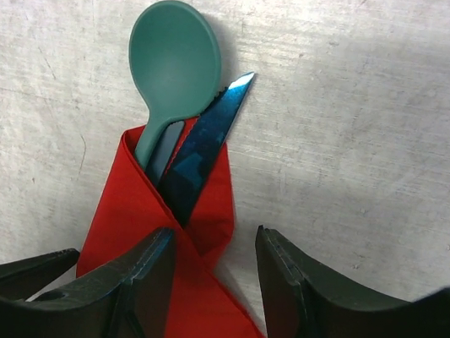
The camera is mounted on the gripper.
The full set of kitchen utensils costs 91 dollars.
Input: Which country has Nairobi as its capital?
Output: Kenya
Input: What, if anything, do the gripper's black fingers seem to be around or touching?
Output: A red cloth, not clearly gripped
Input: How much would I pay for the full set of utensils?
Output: 91 dollars
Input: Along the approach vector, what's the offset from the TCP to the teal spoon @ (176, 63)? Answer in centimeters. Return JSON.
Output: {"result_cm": 4}
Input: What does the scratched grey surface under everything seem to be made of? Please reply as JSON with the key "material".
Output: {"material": "metal"}
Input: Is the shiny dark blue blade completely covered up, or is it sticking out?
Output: The blade is partly sticking out, with its tip exposed.
